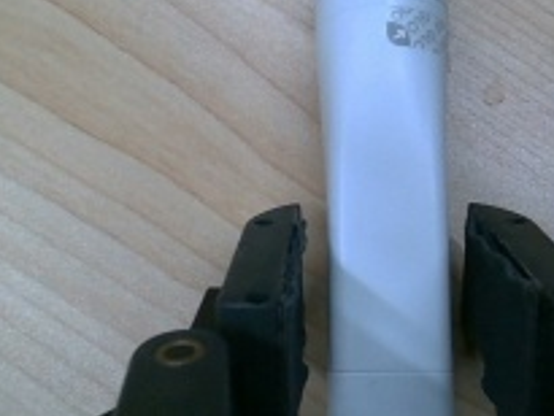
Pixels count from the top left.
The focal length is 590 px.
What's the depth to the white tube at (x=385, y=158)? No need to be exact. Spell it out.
Nine centimetres

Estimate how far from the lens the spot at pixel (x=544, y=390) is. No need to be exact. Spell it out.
Seven centimetres

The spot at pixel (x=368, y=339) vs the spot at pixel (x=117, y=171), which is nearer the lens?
The spot at pixel (x=368, y=339)

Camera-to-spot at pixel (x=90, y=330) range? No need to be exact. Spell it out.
Eleven centimetres

